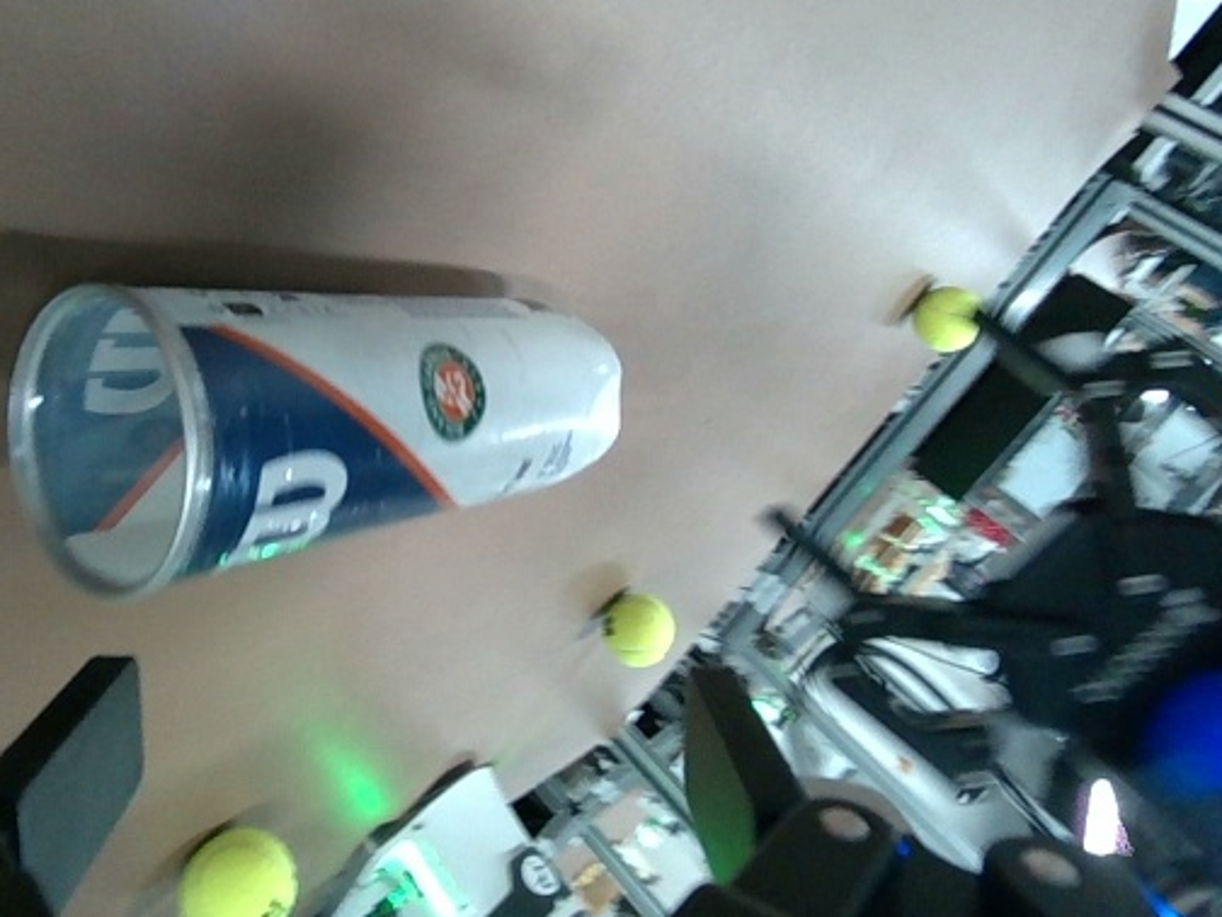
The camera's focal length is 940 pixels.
The estimated width of the can is seven centimetres.
Checking the can against the tennis ball at (241, 874), the farther from the camera turns out to be the tennis ball.
